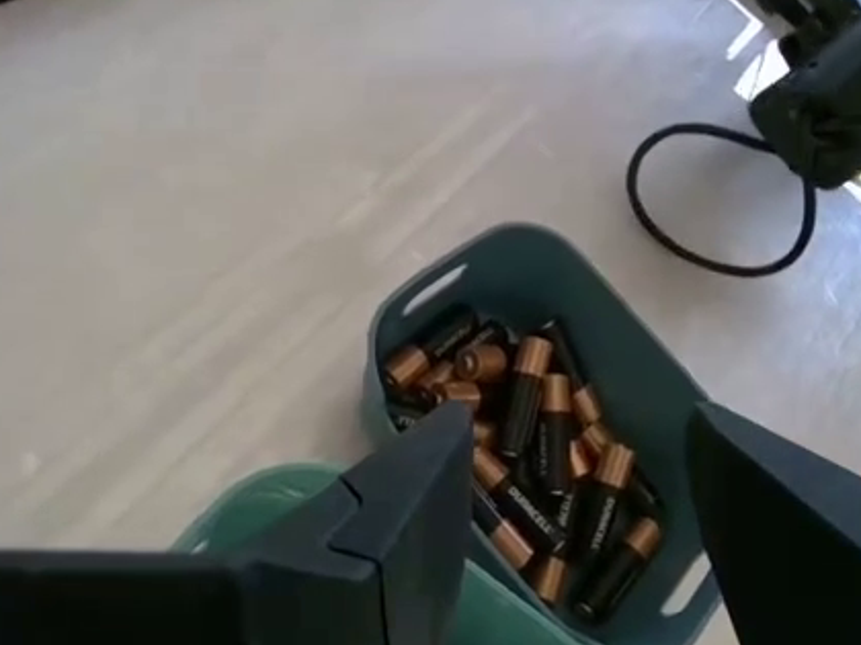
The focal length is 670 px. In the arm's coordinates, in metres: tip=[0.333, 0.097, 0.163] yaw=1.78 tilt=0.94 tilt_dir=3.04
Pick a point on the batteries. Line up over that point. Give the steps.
Batteries: pixel (525, 451)
Spot straight below the gripper: (355, 580)
Error right in the picture ≈ 0.056 m
Error up in the picture ≈ 0.048 m
Picture right, in the arm's axes = (cos(yaw), sin(yaw)) = (cos(1.78), sin(1.78)) = (-0.208, 0.978)
Picture up, in the arm's axes = (-sin(yaw), cos(yaw)) = (-0.978, -0.208)
Move = error right * picture right + error up * picture up = 0.056 * (-0.208, 0.978) + 0.048 * (-0.978, -0.208) = (-0.059, 0.045) m
Target = tip + move = (0.333, 0.097) + (-0.059, 0.045) = (0.274, 0.142) m
Distance to move = sqrt((-0.059)^2 + 0.045^2) = 0.074 m
Lined up before moving (within 0.02 m)? 0.074 >= 0.02, so no
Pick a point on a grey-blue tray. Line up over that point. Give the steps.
Grey-blue tray: pixel (661, 383)
Spot straight below the gripper: (355, 580)
Error right in the picture ≈ 0.105 m
Error up in the picture ≈ 0.074 m
Picture right, in the arm's axes = (cos(yaw), sin(yaw)) = (cos(1.78), sin(1.78)) = (-0.208, 0.978)
Picture up, in the arm's axes = (-sin(yaw), cos(yaw)) = (-0.978, -0.208)
Move = error right * picture right + error up * picture up = 0.105 * (-0.208, 0.978) + 0.074 * (-0.978, -0.208) = (-0.094, 0.087) m
Target = tip + move = (0.333, 0.097) + (-0.094, 0.087) = (0.239, 0.184) m
Distance to move = sqrt((-0.094)^2 + 0.087^2) = 0.128 m
Lined up before moving (within 0.02 m)? 0.128 >= 0.02, so no
